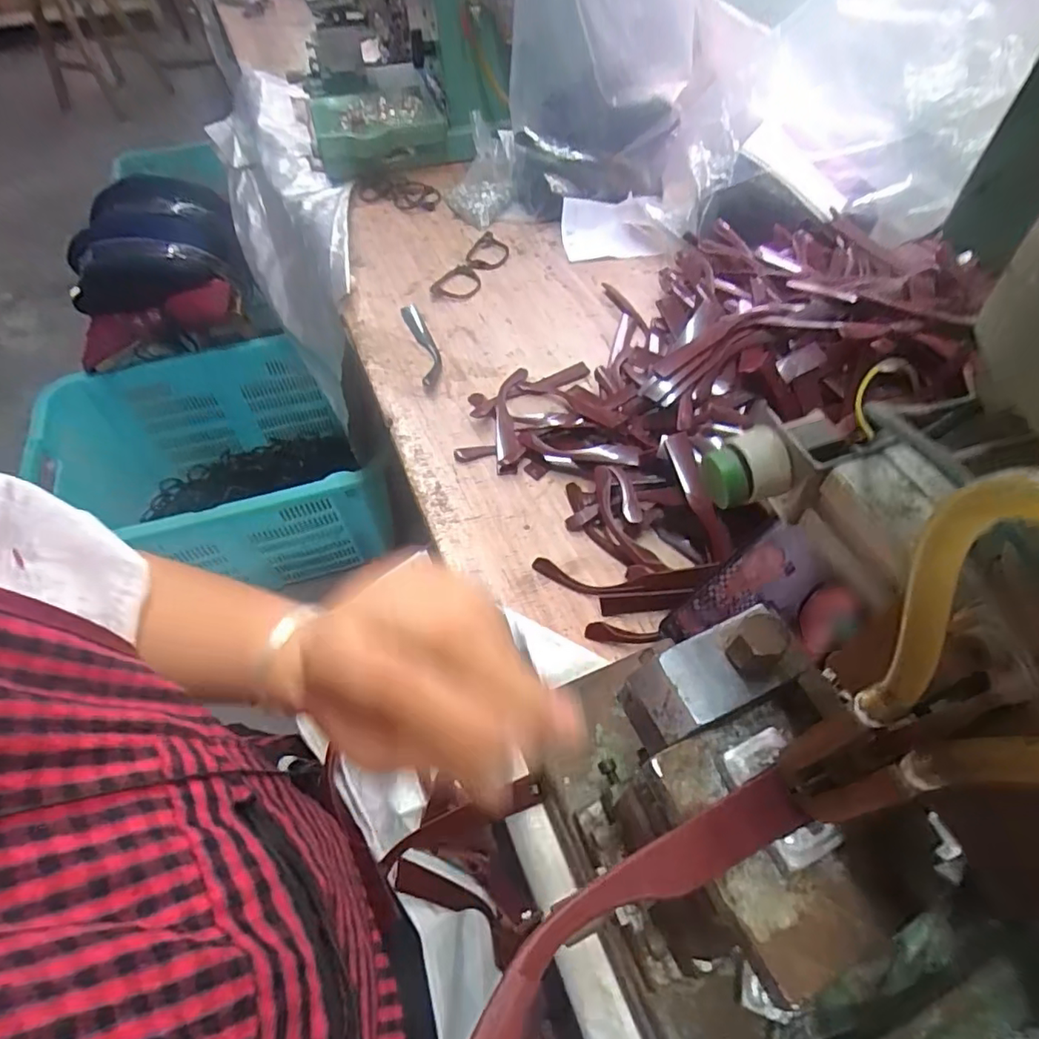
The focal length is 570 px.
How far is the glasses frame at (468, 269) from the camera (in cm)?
81.7
